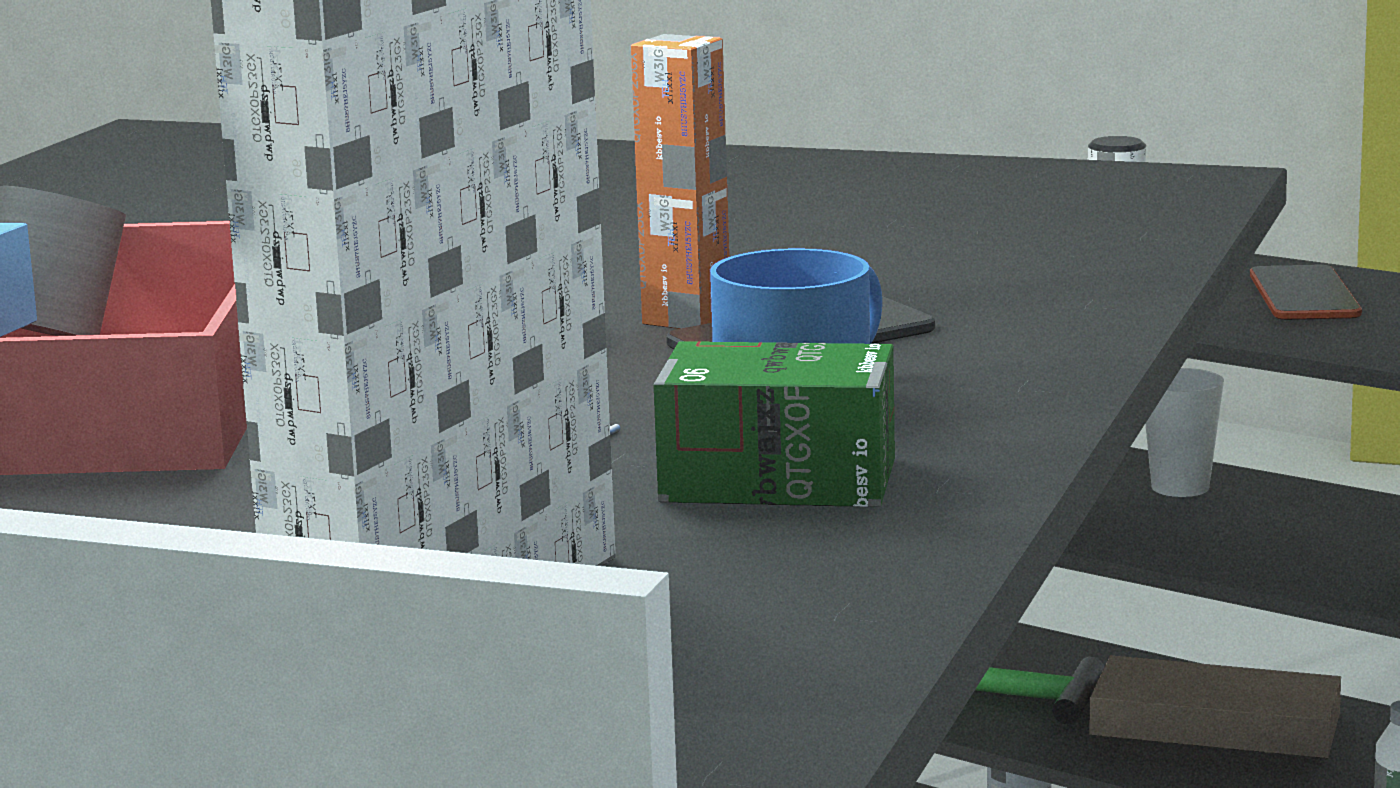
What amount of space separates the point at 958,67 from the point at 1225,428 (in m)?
0.713

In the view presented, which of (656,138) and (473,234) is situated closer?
(473,234)

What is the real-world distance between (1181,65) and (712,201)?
8.611 ft

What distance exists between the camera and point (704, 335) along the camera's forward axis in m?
1.696

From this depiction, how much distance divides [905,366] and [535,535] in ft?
1.373

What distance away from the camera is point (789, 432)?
141.0 centimetres

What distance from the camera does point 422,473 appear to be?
1.200 meters

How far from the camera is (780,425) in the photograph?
1409 millimetres

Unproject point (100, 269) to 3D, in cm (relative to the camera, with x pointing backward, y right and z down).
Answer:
(-166.9, -35.8, -7.4)

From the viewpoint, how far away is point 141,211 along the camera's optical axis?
82.62 inches

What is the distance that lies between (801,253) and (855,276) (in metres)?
0.068

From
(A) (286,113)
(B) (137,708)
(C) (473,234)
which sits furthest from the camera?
(C) (473,234)

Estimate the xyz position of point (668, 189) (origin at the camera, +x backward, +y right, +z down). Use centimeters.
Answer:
(-171.7, -1.9, -12.5)

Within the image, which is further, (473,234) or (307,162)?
(473,234)

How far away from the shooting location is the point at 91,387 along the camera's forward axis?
4.906ft

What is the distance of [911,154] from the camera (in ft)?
7.213

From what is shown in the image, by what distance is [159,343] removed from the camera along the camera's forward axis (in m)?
1.488
